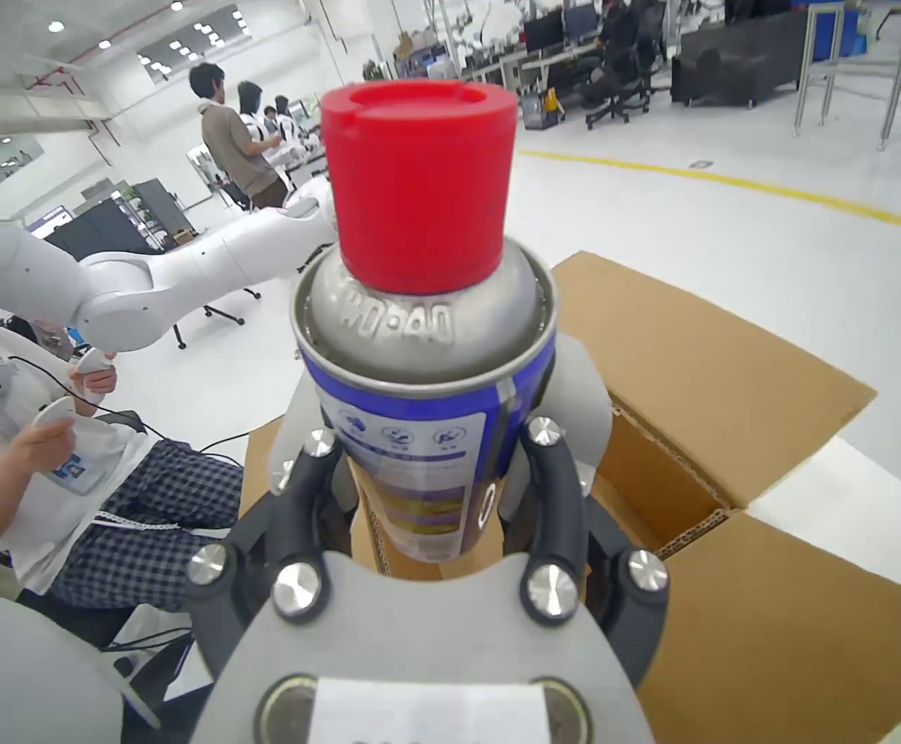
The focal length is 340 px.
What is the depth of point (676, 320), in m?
0.286
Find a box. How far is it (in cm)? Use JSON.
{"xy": [686, 360], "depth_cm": 26.1}
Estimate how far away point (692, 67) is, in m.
2.835
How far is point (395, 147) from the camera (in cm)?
4.9
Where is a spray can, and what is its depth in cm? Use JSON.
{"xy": [426, 321], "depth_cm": 6.5}
